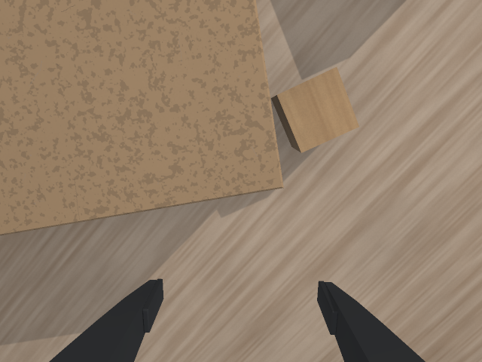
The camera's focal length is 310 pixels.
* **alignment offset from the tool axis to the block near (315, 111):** 0.039 metres to the right, then 0.079 metres up
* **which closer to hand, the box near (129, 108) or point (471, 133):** The box near (129, 108)
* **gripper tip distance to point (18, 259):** 0.167 metres
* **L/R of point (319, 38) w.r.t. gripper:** Right
